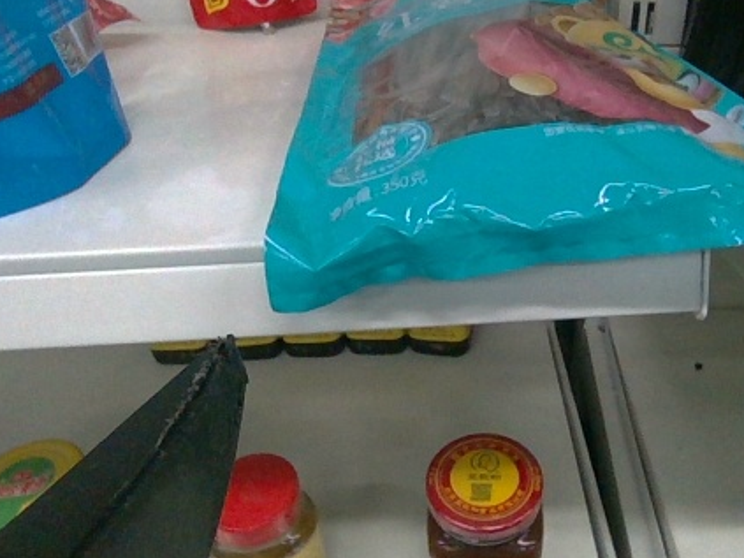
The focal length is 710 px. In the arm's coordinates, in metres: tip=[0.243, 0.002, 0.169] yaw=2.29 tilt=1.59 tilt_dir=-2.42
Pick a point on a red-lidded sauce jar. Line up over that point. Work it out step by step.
Red-lidded sauce jar: pixel (486, 521)
Where the gripper would land: below the image
Offset right in the image ≈ -0.002 m
Offset up in the image ≈ 0.185 m
Image right, in the arm's axes = (cos(yaw), sin(yaw)) = (cos(2.29), sin(2.29)) = (-0.659, 0.752)
Image up, in the arm's axes = (-sin(yaw), cos(yaw)) = (-0.752, -0.659)
Move = offset right * image right + offset up * image up = -0.002 * (-0.659, 0.752) + 0.185 * (-0.752, -0.659) = (-0.138, -0.123) m
Target = tip + move = (0.243, 0.002) + (-0.138, -0.123) = (0.105, -0.121) m
Length of the move = sqrt((-0.138)^2 + (-0.123)^2) = 0.185 m
Lined up to begin with (within 0.02 m)? 0.185 >= 0.02, so no
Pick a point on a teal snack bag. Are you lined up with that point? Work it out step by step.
Teal snack bag: pixel (539, 125)
Where the gripper would land: below the image
Offset right in the image ≈ 0.017 m
Offset up in the image ≈ 0.168 m
Image right, in the arm's axes = (cos(yaw), sin(yaw)) = (cos(2.29), sin(2.29)) = (-0.659, 0.752)
Image up, in the arm's axes = (-sin(yaw), cos(yaw)) = (-0.752, -0.659)
Move = offset right * image right + offset up * image up = 0.017 * (-0.659, 0.752) + 0.168 * (-0.752, -0.659) = (-0.138, -0.098) m
Target = tip + move = (0.243, 0.002) + (-0.138, -0.098) = (0.105, -0.096) m
Length of the move = sqrt((-0.138)^2 + (-0.098)^2) = 0.169 m
Lined up (within 0.02 m)? 0.169 >= 0.02, so no
